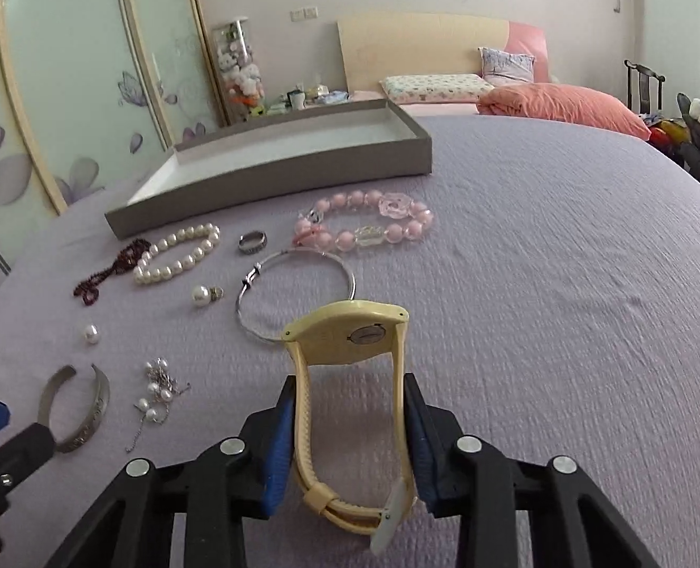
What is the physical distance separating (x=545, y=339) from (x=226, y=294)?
0.602 feet

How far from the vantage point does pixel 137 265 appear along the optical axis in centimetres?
22.9

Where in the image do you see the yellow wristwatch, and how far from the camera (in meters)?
(352, 382), 0.138 meters

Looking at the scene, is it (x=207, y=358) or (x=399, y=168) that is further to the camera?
(x=399, y=168)

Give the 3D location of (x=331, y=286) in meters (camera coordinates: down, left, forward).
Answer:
(0.001, 0.011, 0.185)

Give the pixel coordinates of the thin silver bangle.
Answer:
(294, 297)

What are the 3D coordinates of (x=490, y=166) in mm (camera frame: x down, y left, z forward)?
(-115, -136, 281)

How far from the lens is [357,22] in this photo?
1.598 metres

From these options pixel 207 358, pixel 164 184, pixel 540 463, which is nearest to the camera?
pixel 540 463

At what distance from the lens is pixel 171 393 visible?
0.470 ft

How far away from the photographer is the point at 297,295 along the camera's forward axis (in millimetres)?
183

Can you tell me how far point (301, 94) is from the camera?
179.6 centimetres

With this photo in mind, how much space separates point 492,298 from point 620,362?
0.265ft

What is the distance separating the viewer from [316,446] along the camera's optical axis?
0.119m

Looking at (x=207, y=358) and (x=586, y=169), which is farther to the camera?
(x=586, y=169)

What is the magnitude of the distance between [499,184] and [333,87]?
7.004ft

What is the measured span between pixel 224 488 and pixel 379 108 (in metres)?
0.462

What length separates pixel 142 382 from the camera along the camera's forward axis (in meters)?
0.150

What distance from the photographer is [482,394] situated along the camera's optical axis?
12.4 centimetres
